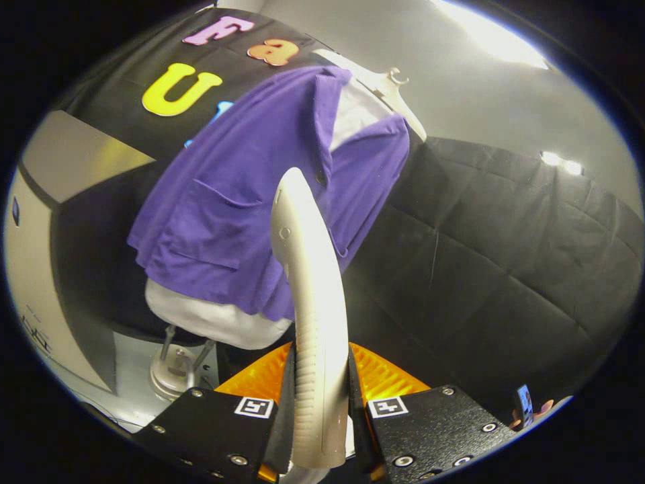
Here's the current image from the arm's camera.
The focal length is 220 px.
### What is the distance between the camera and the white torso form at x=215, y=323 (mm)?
The white torso form at x=215, y=323 sits about 286 millimeters away.

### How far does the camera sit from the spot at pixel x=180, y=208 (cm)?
The camera is 23.6 centimeters from the spot at pixel x=180, y=208.

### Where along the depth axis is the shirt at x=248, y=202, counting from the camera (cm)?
The depth is 26.6 centimeters.

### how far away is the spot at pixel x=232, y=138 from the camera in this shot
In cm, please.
The spot at pixel x=232, y=138 sits about 22.7 centimeters away.

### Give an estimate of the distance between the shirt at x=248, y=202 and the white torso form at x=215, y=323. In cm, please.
Close to 21.2 centimeters.

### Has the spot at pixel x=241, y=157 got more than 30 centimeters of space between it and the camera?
No

